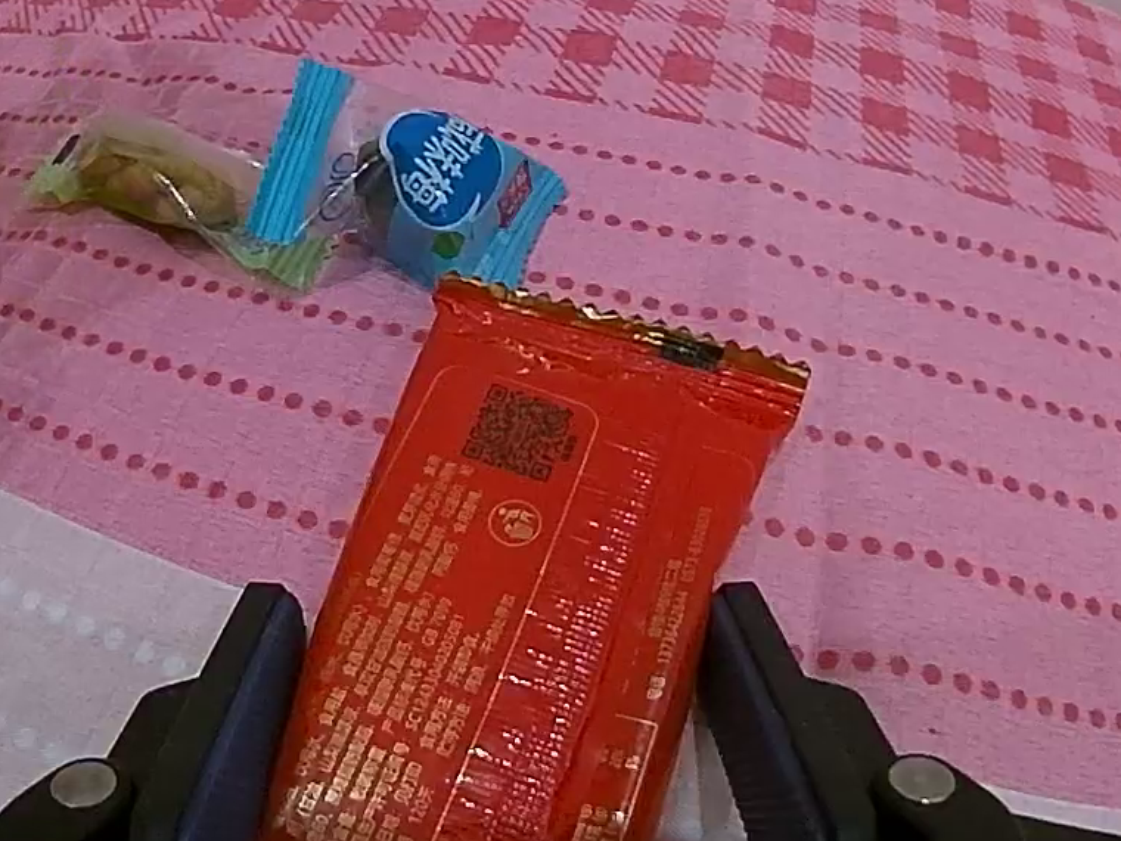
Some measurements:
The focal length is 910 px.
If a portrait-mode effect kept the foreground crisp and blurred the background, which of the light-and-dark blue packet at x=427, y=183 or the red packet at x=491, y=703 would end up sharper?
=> The red packet
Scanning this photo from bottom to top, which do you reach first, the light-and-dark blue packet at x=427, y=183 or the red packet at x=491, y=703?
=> The red packet
